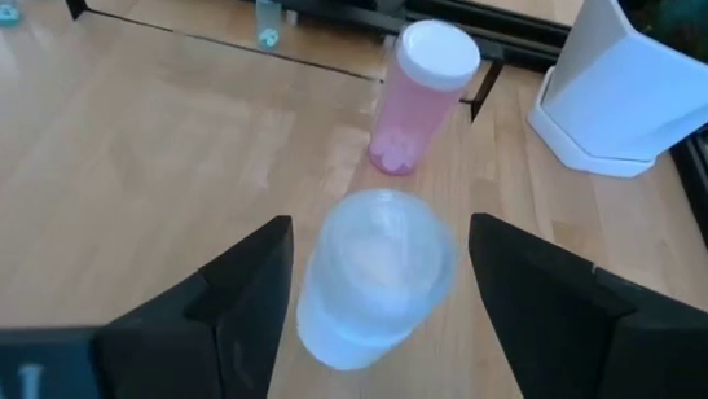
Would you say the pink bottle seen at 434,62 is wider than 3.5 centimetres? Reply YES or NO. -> NO
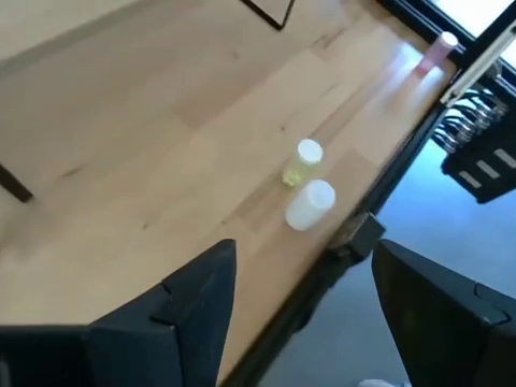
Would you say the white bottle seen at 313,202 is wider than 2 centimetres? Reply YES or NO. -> YES
